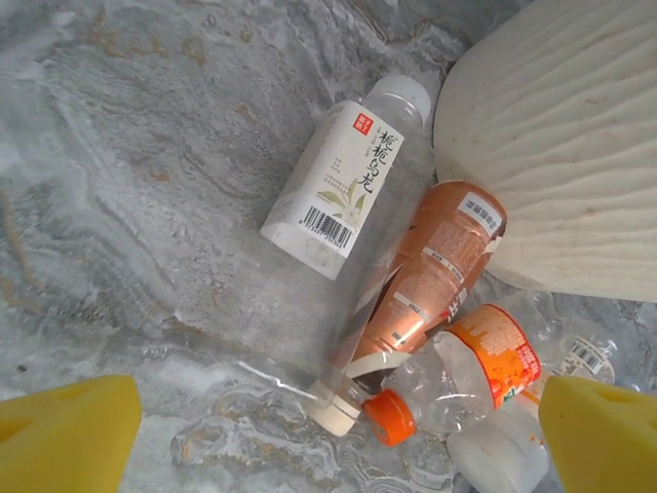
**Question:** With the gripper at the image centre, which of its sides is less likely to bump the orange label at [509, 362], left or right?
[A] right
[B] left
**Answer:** [B]

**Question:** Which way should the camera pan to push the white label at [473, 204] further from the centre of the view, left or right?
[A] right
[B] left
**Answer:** [B]

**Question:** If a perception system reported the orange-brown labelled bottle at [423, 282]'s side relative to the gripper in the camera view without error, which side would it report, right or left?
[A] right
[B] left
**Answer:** [A]

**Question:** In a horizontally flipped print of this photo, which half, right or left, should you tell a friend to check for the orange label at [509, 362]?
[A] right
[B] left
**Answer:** [B]

